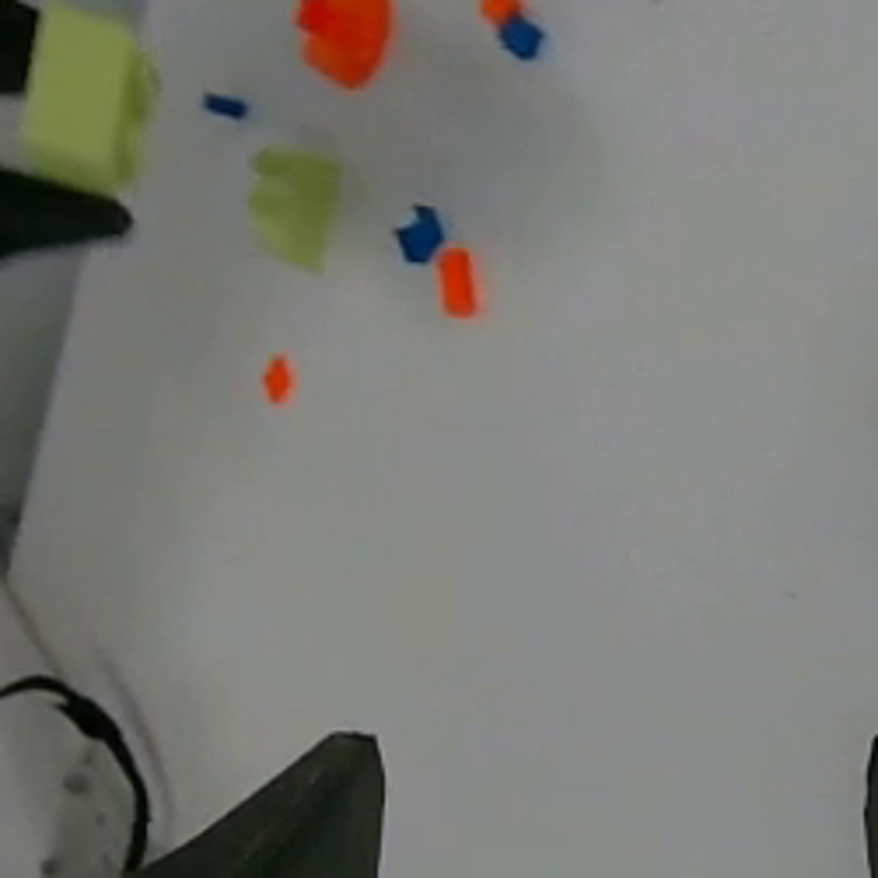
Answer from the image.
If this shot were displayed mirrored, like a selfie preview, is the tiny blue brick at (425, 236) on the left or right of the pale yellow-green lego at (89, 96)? left
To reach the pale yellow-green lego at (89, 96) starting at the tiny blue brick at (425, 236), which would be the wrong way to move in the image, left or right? right
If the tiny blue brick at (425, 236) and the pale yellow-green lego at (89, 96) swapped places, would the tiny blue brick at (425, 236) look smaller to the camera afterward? no
